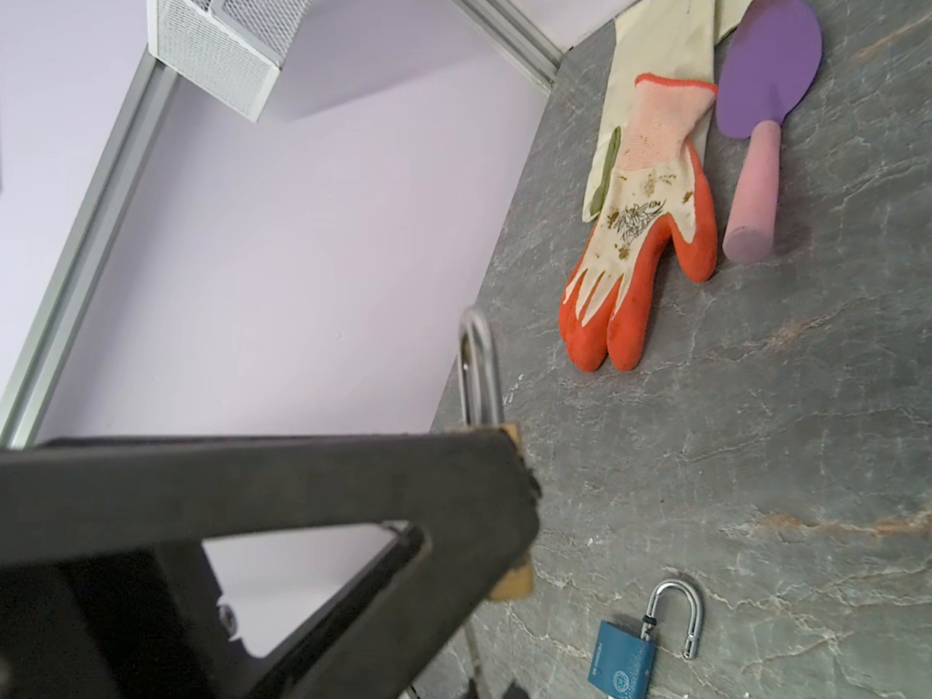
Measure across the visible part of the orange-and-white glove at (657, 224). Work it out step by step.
Real size ≈ 20.8 cm
Edge pixels: (612, 361), (706, 82)
Size in pixels = √((706 − 612)² + (361 − 82)²) = 294 px
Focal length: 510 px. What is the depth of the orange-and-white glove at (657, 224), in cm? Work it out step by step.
Distance = focal length × real size ÷ size in pixels = 510 × 20.8 ÷ 294 = 36.1 cm
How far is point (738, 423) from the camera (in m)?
0.298
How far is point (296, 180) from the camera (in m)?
0.590
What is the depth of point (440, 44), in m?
0.652
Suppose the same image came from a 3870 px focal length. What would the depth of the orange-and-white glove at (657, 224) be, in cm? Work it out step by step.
Distance = focal length × real size ÷ size in pixels = 3870 × 20.8 ÷ 294 = 273.8 cm
